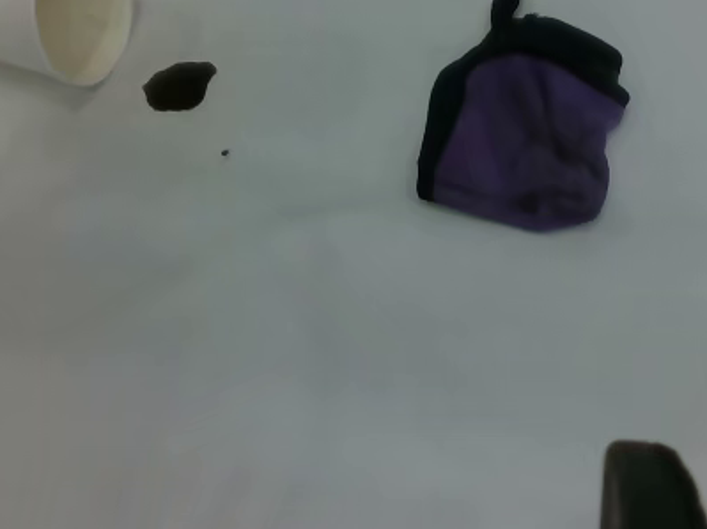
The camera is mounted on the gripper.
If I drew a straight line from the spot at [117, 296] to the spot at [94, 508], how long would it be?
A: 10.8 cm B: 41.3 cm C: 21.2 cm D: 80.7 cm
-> A
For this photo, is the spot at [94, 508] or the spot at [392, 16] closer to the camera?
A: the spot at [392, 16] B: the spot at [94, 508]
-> B
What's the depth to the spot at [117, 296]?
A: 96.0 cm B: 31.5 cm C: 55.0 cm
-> C
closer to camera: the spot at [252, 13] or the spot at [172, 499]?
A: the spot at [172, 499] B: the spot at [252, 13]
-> A
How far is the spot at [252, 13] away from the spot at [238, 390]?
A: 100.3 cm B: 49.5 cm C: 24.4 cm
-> C
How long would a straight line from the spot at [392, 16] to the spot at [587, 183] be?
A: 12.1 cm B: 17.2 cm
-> B
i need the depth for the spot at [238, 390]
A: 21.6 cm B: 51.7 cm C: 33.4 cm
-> B
